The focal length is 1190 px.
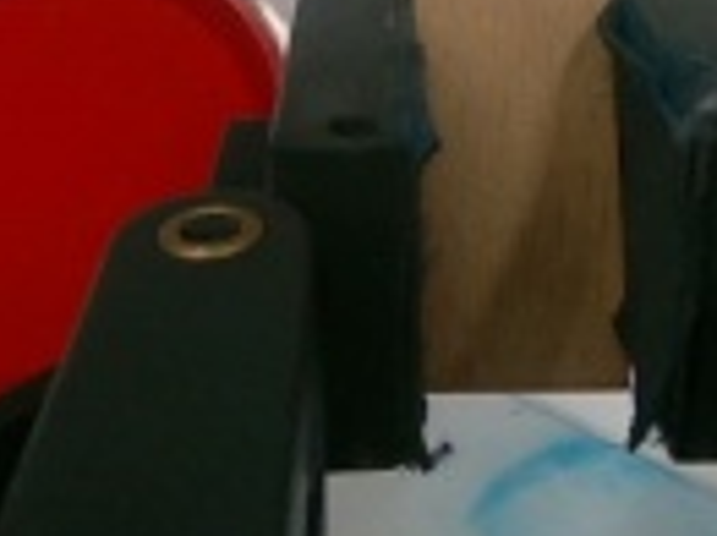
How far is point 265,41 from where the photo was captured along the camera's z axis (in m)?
0.18

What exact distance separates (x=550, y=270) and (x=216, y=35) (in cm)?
9.5

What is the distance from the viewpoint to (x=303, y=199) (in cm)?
8.3

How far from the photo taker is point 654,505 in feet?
0.54

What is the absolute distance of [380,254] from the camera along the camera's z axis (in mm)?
84

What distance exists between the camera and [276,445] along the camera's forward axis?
0.06 m

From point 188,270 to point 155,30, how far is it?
11.4cm

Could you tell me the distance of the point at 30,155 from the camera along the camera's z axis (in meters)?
0.18

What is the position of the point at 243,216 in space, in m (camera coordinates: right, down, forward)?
(-0.008, -0.004, 0.080)

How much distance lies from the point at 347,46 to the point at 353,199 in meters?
0.02

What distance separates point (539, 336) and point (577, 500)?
0.239 feet

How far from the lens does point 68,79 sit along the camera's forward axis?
0.18m

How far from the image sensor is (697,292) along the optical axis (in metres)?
0.09

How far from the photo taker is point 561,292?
100mm

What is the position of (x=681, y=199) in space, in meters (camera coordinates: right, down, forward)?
(0.023, -0.005, 0.084)

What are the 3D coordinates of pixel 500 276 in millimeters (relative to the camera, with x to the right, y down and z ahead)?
(12, 1, 100)
